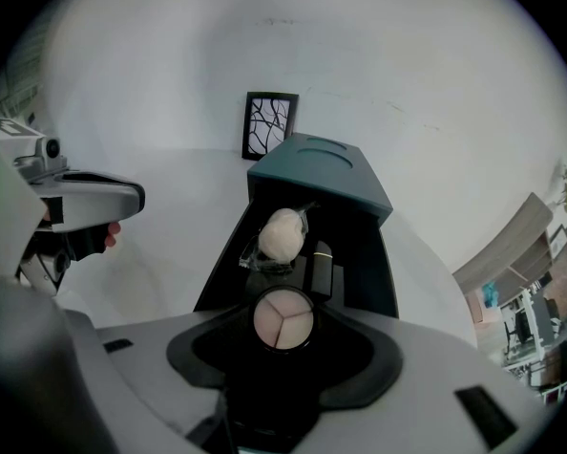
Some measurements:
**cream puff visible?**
Yep

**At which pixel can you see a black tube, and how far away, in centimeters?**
(323, 266), 12 centimetres

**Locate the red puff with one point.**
This photo doesn't show any red puff.

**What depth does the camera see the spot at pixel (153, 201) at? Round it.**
Roughly 19 centimetres

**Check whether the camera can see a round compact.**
Yep

